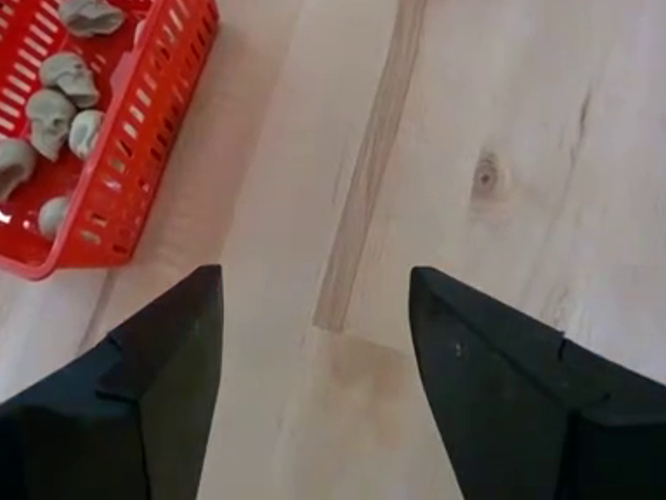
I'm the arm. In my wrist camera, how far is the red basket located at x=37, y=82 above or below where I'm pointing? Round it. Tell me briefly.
Move 1 centimetre up.
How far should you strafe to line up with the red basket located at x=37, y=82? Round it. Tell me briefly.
13 centimetres to the left.
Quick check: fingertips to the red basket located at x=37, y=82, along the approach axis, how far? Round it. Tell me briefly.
About 18 centimetres along the axis.
